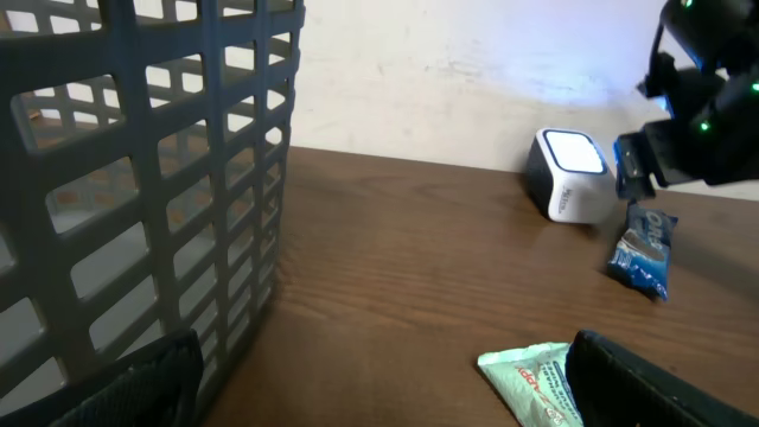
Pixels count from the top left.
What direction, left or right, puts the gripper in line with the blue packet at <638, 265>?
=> Right
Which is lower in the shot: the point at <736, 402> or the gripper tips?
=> The point at <736, 402>
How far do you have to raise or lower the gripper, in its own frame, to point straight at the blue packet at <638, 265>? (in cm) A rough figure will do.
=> 15 centimeters down
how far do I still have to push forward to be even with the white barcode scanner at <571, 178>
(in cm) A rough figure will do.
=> 37 centimeters
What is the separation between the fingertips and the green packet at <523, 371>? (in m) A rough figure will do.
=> 0.22 meters
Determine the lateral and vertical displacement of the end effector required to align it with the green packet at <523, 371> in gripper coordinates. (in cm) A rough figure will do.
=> 10 centimeters to the right / 15 centimeters down
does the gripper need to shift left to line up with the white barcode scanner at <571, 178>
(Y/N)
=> N
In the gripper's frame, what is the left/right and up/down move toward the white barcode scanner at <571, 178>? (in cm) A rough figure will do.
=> 23 centimeters to the right / 9 centimeters down
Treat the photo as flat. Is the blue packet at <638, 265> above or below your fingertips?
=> Above
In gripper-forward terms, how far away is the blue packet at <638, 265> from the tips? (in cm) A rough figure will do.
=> 26 centimeters
